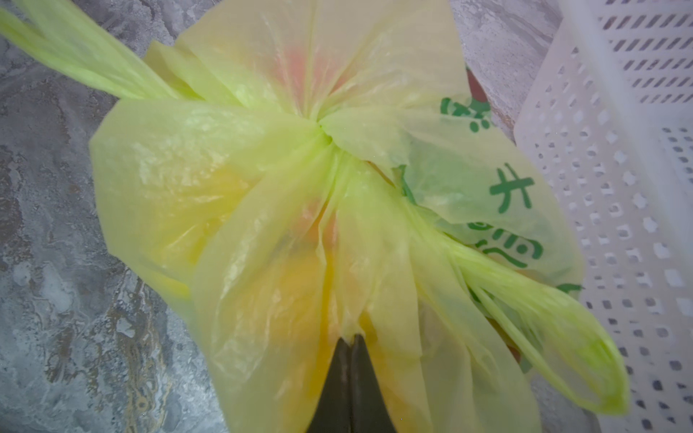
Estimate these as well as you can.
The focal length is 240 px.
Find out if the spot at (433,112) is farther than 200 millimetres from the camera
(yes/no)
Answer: No.
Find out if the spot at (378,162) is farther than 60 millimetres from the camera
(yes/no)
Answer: Yes.
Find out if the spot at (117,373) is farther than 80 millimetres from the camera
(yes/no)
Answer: Yes.
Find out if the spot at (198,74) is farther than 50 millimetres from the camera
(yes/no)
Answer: Yes.
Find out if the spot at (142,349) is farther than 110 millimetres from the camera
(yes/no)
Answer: Yes.
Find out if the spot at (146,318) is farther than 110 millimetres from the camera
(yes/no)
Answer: Yes.
